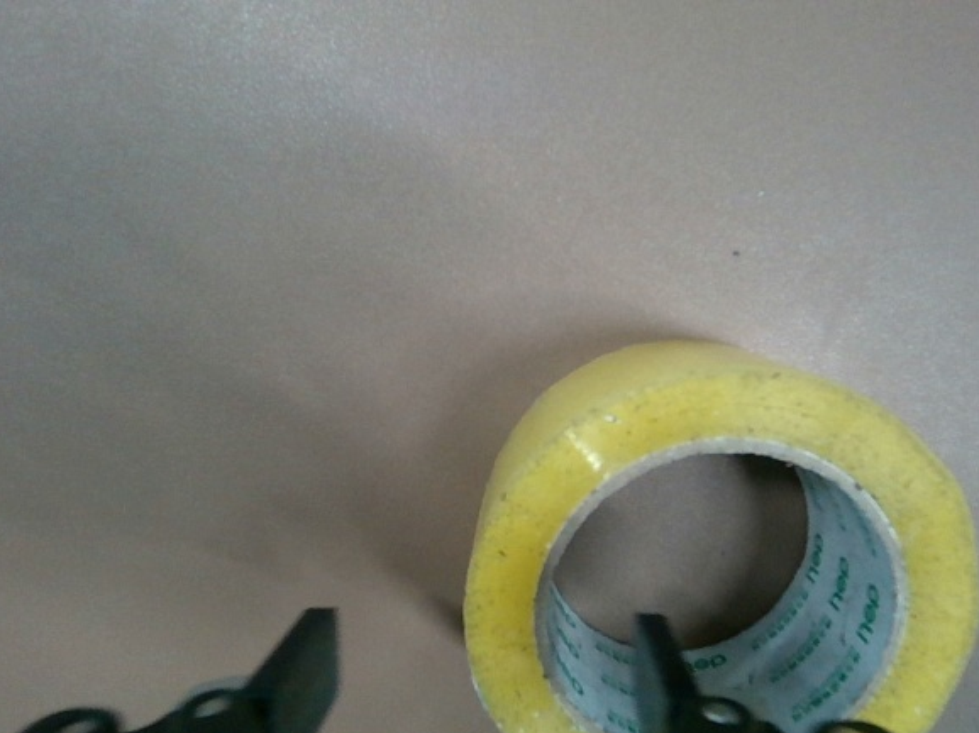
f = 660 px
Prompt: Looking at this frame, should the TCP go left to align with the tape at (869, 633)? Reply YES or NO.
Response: NO

